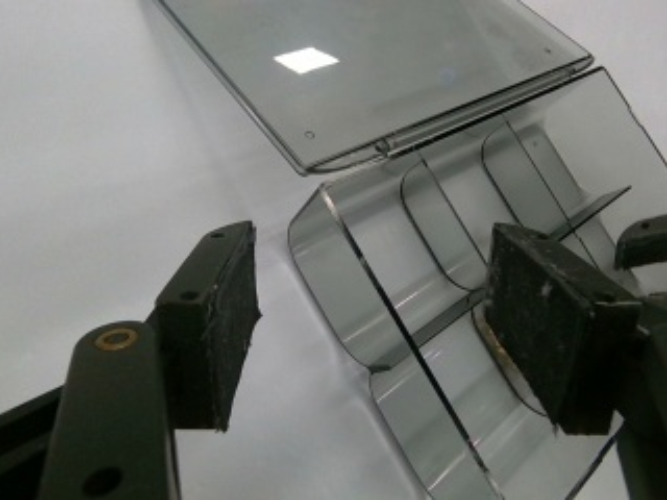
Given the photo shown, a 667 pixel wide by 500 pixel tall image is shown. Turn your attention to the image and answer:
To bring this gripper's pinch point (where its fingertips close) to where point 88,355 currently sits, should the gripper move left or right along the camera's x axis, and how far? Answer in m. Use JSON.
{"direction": "left", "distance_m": 0.044}

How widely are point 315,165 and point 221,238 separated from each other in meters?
0.056

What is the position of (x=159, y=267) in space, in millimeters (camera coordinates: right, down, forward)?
(-60, 6, 155)

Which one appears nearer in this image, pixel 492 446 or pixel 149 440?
pixel 149 440

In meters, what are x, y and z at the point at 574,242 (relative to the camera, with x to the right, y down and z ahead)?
(0.129, -0.004, 0.244)

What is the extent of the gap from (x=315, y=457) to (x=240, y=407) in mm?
32

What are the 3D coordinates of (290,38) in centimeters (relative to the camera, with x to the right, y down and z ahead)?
(-2.0, -9.8, 21.0)

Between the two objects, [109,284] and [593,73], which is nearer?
[109,284]

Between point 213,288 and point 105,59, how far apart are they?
5.50 inches

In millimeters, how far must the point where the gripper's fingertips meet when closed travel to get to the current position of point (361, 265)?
23

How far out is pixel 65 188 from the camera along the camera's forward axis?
5.92 inches

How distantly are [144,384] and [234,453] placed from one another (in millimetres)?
99

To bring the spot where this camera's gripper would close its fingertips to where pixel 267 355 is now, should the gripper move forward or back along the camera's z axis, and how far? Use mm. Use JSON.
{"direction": "forward", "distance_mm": 48}

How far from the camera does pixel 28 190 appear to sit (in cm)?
14.6

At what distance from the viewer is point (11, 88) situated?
153 millimetres

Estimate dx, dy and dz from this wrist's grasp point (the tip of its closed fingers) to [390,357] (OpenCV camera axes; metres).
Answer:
(0.010, 0.032, 0.033)

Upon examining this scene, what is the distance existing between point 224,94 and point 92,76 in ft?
0.159

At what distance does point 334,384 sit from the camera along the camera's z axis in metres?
0.167

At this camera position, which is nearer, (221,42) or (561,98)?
(221,42)

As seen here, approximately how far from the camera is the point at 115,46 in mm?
173

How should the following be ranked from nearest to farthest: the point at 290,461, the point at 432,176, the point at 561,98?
the point at 290,461
the point at 432,176
the point at 561,98

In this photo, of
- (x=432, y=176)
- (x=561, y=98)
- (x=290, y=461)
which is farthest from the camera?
(x=561, y=98)

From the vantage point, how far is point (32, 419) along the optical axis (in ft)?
0.211

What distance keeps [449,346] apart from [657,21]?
0.363 metres

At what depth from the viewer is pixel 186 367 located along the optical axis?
7.4cm

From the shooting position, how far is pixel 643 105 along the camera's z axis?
1.063 feet

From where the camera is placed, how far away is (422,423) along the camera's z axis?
15.0 centimetres
